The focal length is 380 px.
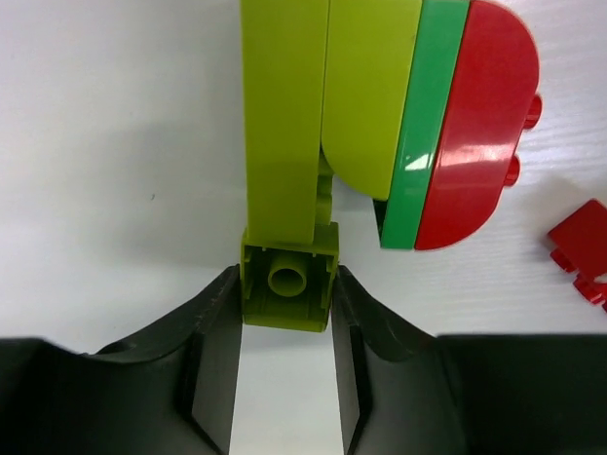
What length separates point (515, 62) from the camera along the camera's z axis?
0.270ft

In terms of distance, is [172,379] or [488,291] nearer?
[172,379]

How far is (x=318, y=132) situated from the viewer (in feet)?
0.30

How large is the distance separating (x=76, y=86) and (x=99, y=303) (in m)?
0.10

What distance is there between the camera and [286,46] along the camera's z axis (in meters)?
0.08

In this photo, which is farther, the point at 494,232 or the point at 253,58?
the point at 494,232

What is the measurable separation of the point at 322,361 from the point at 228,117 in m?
0.12

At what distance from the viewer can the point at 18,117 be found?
128mm

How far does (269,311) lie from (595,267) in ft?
0.35

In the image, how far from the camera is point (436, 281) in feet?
0.50

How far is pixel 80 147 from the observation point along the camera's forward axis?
0.13 meters

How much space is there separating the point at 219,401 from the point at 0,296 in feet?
0.46

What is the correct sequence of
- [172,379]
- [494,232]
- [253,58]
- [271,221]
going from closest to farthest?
1. [172,379]
2. [253,58]
3. [271,221]
4. [494,232]

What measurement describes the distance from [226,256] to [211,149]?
0.146 ft

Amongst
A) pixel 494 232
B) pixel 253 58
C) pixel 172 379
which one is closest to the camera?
pixel 172 379

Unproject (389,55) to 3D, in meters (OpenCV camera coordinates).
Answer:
(0.019, -0.038, 0.083)

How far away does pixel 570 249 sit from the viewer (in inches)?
5.01

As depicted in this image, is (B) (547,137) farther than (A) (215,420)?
Yes

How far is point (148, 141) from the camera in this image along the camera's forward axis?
130 millimetres

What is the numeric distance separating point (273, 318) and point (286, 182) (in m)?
0.06

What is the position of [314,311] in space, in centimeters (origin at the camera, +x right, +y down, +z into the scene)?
(0.4, 3.0, 13.6)

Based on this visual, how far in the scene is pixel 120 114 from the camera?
12.5cm

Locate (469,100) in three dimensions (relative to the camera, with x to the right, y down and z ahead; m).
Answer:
(0.038, -0.029, 0.087)
